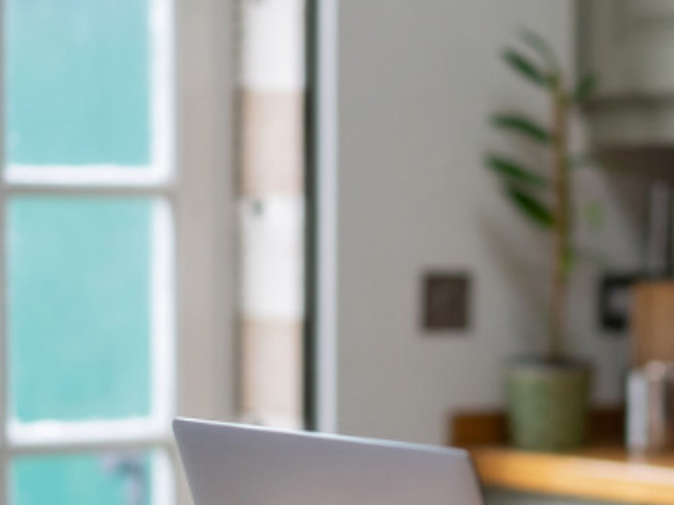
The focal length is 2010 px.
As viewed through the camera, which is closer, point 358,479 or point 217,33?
point 358,479

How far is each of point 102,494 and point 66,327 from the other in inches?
10.7

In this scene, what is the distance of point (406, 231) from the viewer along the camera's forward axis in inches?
130

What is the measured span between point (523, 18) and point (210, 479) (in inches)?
84.3

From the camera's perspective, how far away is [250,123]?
11.0 feet

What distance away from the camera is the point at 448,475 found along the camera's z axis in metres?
1.15

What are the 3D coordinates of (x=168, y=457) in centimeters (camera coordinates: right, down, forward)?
(-27, 33, 330)

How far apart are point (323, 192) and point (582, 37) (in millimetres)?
570

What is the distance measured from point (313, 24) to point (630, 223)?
700 mm

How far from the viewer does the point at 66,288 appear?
3205mm

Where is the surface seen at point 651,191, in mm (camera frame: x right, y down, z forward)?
(561, -111, 3564)

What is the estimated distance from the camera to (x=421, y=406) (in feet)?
10.8

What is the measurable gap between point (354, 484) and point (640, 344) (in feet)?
7.24

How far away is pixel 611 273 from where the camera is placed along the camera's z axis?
352 cm

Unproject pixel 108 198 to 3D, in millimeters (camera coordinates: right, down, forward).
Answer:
(-358, -83, 3244)

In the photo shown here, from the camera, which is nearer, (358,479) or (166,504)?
(358,479)

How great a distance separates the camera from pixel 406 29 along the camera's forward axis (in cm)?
330

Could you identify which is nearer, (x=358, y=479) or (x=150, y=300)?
(x=358, y=479)

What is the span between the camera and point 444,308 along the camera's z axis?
3.33 metres

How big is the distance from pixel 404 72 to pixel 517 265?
391mm

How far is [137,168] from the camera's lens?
329 centimetres
